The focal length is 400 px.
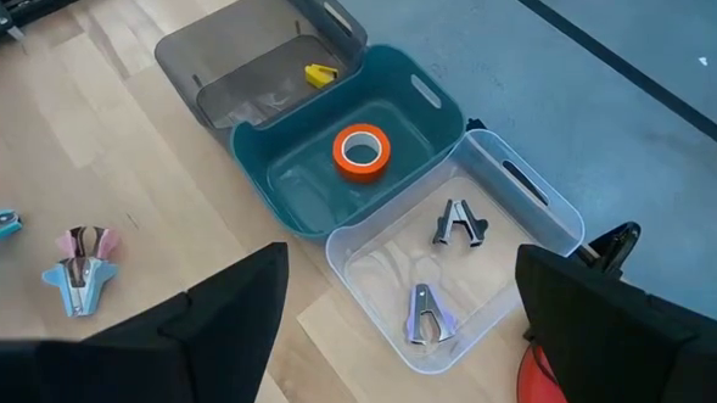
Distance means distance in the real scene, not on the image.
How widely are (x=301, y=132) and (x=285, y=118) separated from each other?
31 millimetres

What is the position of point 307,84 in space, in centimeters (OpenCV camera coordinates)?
(-6.2, -14.4, 48.4)

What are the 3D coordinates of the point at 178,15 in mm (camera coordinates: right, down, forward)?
(-244, -253, 535)

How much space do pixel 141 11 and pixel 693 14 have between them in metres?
2.073

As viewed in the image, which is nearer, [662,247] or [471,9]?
[662,247]

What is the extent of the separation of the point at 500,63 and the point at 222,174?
134.4cm

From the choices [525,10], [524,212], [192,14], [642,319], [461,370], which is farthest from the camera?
[525,10]

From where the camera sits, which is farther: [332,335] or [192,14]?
[192,14]

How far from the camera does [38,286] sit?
400 mm

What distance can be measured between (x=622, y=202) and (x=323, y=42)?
1209 millimetres

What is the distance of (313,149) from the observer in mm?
446

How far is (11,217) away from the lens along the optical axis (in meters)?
0.416

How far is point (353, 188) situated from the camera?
0.433 metres

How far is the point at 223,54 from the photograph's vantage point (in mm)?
479

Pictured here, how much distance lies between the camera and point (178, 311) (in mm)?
68

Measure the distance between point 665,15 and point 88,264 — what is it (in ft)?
6.991

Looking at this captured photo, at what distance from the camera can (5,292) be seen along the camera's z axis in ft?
1.304

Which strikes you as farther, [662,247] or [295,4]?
[662,247]

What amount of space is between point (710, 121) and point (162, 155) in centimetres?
178.9

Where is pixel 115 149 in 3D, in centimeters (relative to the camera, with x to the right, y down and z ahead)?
(-27.9, -6.0, 45.7)

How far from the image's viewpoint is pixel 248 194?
0.434m

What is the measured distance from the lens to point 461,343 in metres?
0.373

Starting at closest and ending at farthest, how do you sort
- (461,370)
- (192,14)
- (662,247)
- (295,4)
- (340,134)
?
1. (461,370)
2. (340,134)
3. (295,4)
4. (192,14)
5. (662,247)
